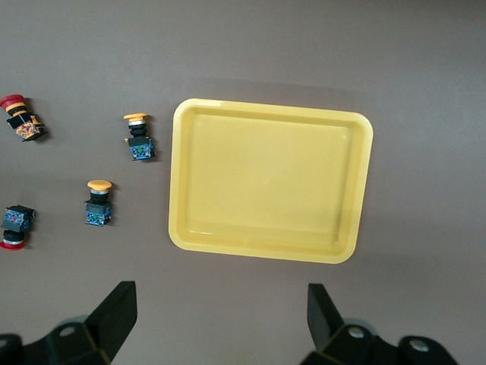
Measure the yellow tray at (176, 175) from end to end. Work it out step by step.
Actual size ≈ 33.3 cm
Edge pixels: (171, 172), (364, 190)
Size in the image = sqrt((364 - 171)^2 + (190 - 172)^2) = 194 px
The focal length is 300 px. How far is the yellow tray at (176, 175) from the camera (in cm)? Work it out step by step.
Distance = focal length * actual size / size in the image = 300 * 33.3 / 194 = 51.5 cm
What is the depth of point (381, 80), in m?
0.495
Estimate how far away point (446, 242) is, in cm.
53.9
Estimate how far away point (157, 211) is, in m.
0.551
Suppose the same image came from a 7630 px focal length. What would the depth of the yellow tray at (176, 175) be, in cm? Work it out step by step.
Distance = focal length * actual size / size in the image = 7630 * 33.3 / 194 = 1309.7 cm
